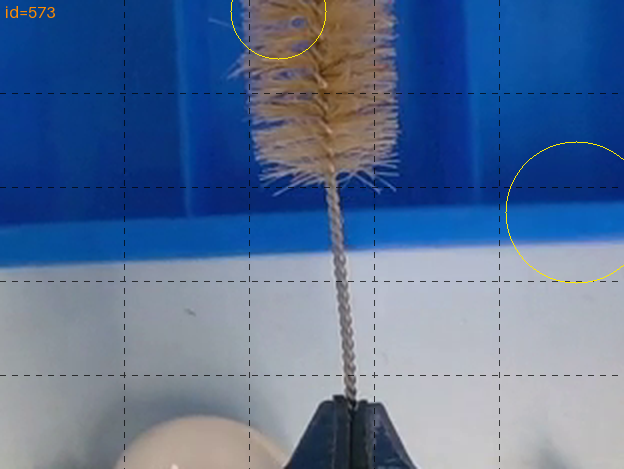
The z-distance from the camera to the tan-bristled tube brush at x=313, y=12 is 0.130 meters.
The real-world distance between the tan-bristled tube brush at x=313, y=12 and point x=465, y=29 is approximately 0.117 meters.
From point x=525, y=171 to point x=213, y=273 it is 0.119 meters.
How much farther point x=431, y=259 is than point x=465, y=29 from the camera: 0.052 meters.
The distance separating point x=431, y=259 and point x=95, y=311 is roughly 0.123 meters.
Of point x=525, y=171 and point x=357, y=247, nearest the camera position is point x=357, y=247.
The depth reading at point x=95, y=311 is 0.284 meters.
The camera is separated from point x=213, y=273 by 0.285 meters.
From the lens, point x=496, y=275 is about 0.287 meters away.
